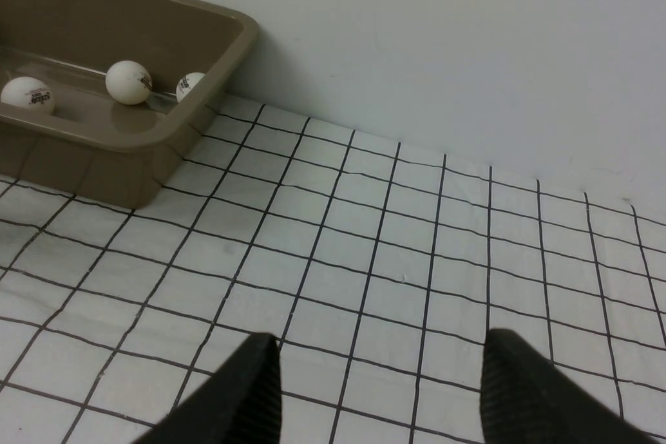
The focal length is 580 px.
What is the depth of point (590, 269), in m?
0.51
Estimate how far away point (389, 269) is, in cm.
46.3
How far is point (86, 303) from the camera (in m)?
0.39
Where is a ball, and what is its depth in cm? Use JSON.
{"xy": [129, 84], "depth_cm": 52.6}
